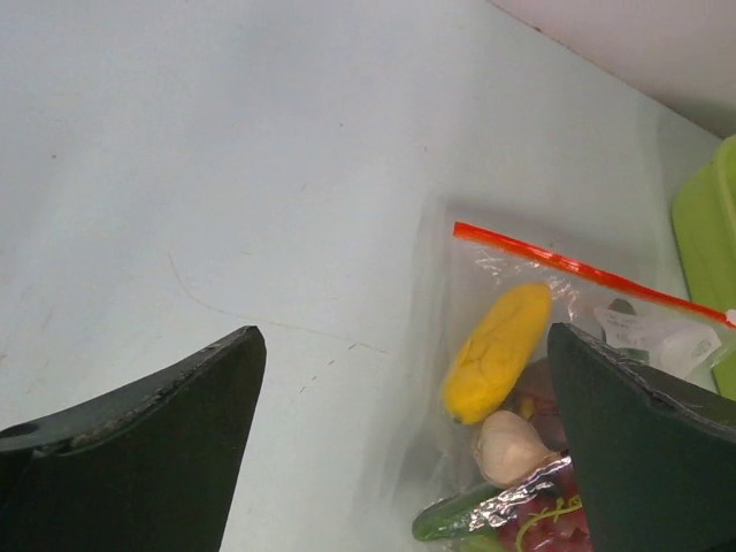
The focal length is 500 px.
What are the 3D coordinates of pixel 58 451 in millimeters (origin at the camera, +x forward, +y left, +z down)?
(67, 40, 23)

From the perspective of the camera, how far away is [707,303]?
1.500 feet

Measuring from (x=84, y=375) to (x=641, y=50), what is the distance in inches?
22.79

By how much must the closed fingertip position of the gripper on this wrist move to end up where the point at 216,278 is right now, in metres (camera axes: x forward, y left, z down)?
(0.194, 0.112, -0.017)

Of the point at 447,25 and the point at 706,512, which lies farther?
the point at 447,25

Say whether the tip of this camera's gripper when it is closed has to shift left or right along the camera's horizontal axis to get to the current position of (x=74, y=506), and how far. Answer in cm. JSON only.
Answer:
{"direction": "left", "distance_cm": 5.1}

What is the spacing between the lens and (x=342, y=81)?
1.380 ft

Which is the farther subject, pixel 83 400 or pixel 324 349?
pixel 324 349

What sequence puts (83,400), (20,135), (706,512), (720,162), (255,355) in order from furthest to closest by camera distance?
(720,162), (20,135), (83,400), (255,355), (706,512)

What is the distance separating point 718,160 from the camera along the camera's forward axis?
43.9cm

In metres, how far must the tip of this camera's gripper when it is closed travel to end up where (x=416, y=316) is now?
0.234

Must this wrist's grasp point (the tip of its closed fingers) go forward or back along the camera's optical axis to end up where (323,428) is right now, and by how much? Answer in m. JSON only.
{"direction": "forward", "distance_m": 0.187}

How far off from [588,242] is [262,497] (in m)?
0.357

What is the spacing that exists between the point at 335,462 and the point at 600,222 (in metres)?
0.339

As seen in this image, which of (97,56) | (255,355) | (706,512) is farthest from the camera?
(97,56)

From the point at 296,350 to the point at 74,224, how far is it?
16.0 cm

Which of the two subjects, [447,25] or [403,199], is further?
[447,25]

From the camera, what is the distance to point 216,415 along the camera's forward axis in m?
0.118

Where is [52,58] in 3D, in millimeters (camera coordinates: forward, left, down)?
(350, 212, -147)

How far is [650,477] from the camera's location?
0.083 meters

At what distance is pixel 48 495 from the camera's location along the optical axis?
0.214 ft

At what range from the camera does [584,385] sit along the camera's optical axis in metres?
0.115

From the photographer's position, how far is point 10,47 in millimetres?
343

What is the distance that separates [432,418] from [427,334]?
6.2 cm

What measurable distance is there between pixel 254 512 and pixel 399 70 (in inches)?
14.56

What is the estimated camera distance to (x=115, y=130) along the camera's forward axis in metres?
0.350

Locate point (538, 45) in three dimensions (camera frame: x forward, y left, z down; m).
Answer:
(0.516, -0.184, -0.248)
